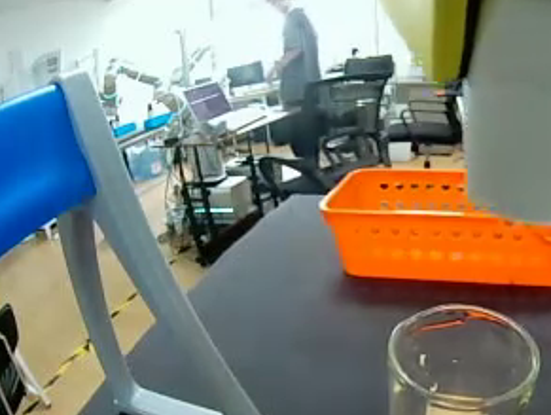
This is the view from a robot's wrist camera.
Input: Along the viewing direction, how far away is the point at (x=239, y=315)? Report lengths in metres.
Output: 0.43 m
Input: Depth reading at the point at (x=389, y=36)? Report lengths in metres.
Output: 4.69 m
Input: Given the point at (x=205, y=362) and the point at (x=122, y=52), return the one closer to the camera.
Output: The point at (x=205, y=362)
Input: Farther one, the point at (x=366, y=10) or the point at (x=235, y=38)?
Output: The point at (x=235, y=38)
Input: Determine the distance from the point at (x=389, y=36) to the point at (x=235, y=38). Report lengths in metres.
Output: 2.37 m
Input: Now find how far the point at (x=366, y=10) is from the point at (x=205, y=362). Report lengths in metres.
Output: 5.32 m
